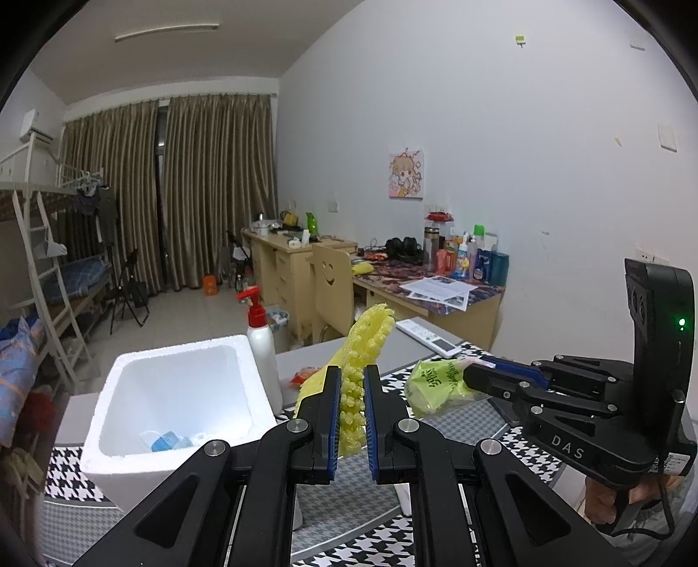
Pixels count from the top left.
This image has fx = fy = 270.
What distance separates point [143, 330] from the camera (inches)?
81.2 inches
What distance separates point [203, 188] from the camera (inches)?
117.3 inches
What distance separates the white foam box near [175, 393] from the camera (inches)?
10.1 inches
